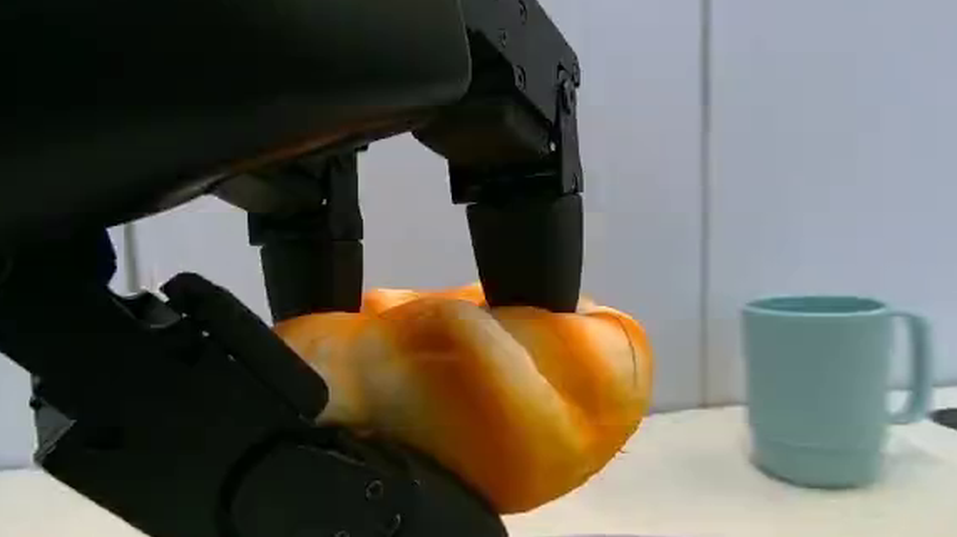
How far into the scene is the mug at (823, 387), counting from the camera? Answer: 31.9 centimetres
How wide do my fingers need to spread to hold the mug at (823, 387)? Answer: 9.4 centimetres
